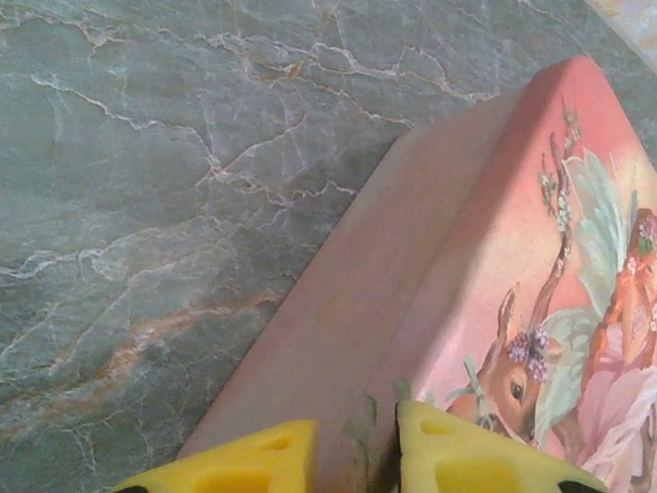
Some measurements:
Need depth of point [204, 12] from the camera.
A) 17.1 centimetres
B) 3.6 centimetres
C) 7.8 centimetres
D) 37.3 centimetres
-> A)
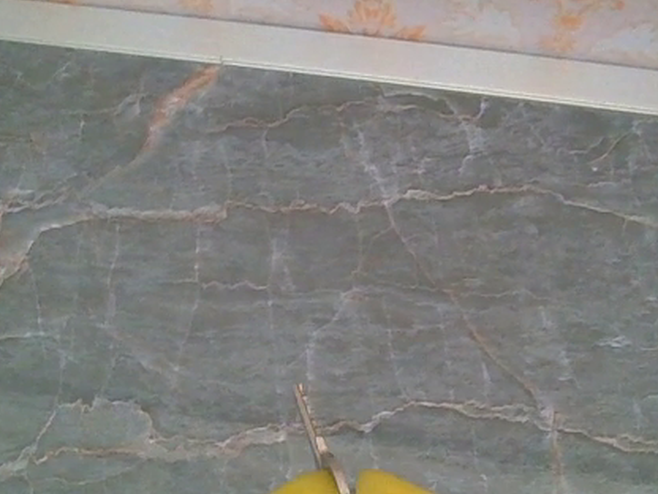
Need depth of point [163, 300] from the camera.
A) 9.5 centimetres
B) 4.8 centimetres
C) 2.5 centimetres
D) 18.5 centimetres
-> D)
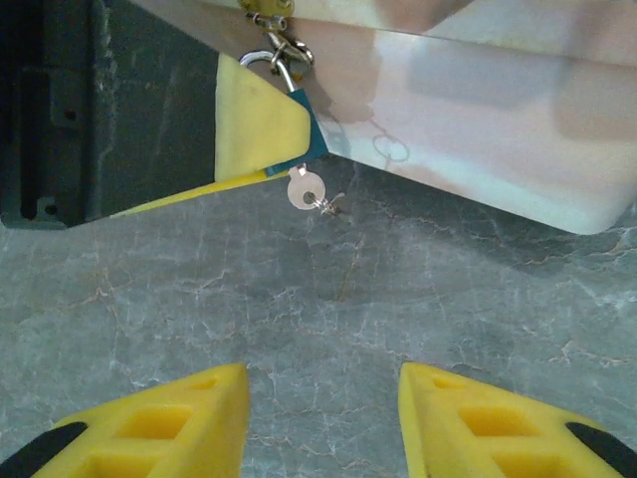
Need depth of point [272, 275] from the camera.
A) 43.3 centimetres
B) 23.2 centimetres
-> B)
